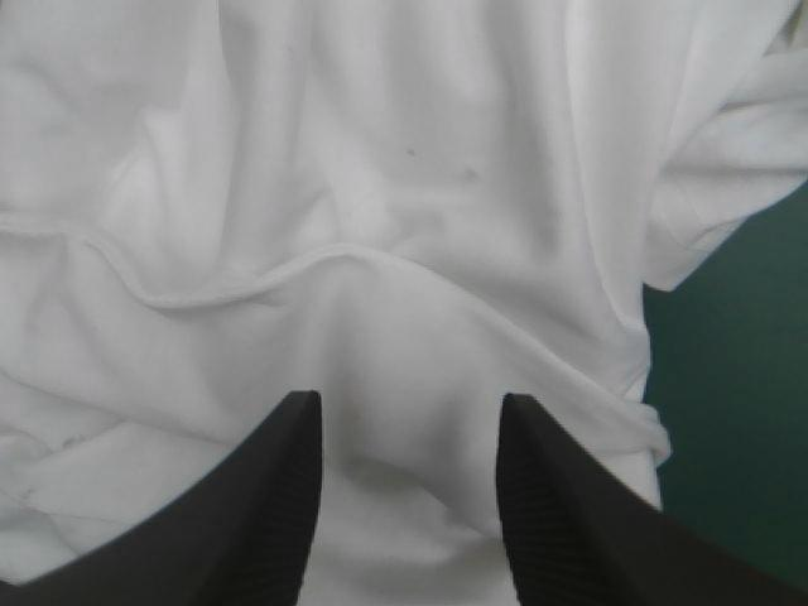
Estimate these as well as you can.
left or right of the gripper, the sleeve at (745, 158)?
In the photo, the sleeve at (745, 158) is found to the right of the gripper.
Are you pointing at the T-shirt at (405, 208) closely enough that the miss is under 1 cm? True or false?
False.
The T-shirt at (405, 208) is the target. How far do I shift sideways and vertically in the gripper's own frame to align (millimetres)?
The alignment correction needed for the T-shirt at (405, 208) in the tool frame is 1 mm to the left and 30 mm up.
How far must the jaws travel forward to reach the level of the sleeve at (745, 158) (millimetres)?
Along the tool axis, the sleeve at (745, 158) sits beyond the tool tip by 48 mm.
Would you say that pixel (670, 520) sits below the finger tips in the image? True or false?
True.
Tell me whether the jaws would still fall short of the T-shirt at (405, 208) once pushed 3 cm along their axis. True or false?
True.
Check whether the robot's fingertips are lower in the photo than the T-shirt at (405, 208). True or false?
True.
